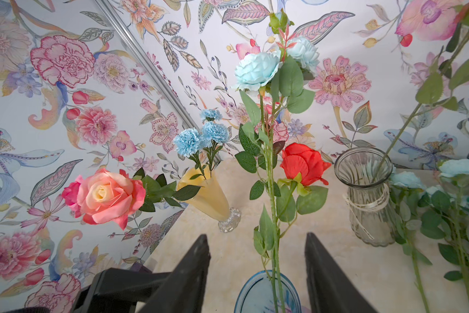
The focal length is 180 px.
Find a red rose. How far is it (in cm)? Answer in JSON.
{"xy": [301, 158], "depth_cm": 27.8}
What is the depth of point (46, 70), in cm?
59.5
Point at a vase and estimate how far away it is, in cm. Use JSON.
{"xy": [363, 167], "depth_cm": 38.4}
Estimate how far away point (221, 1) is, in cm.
49.1
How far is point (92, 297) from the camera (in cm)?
15.6
